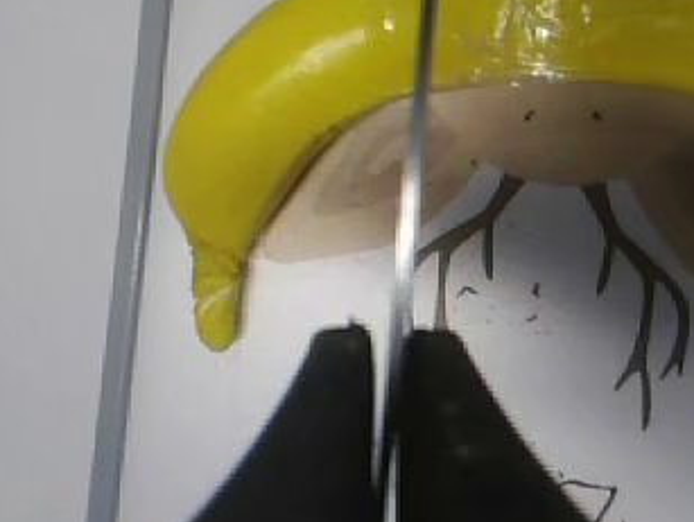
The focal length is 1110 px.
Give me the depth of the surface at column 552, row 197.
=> I'd estimate 0.27m.
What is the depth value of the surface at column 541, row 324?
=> It's roughly 0.28m from the lens.
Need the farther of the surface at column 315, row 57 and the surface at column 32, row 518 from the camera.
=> The surface at column 32, row 518 is farther.
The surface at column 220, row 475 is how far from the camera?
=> I'd say 0.30m.
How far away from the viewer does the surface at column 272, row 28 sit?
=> Its depth is about 0.25m.
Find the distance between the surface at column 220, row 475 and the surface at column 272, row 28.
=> They're about 0.12m apart.
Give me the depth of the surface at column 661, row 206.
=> Close to 0.27m.
